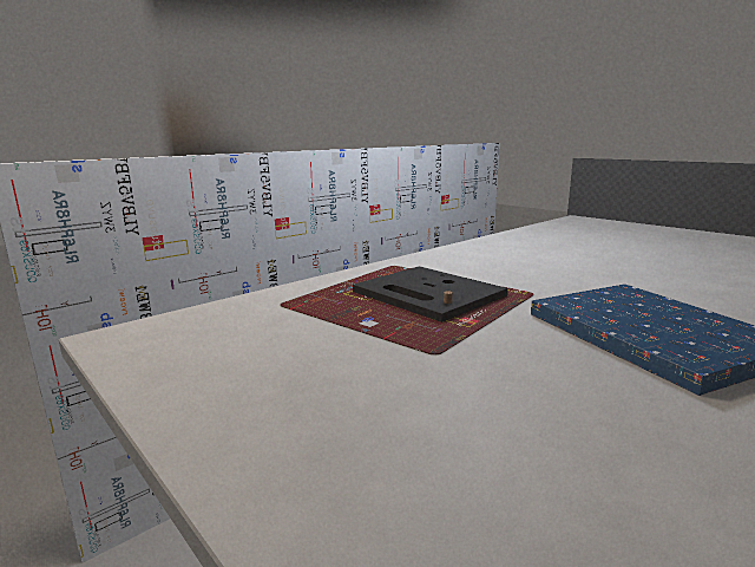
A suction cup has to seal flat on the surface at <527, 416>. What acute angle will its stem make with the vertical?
0 deg
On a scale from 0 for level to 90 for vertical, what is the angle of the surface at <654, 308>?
0 deg
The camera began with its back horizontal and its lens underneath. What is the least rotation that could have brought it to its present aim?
73 deg
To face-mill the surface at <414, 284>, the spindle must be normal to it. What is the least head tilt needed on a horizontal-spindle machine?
89 deg
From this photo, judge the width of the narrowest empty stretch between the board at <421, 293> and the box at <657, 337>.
7 cm
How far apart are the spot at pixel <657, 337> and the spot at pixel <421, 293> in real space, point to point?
33 cm
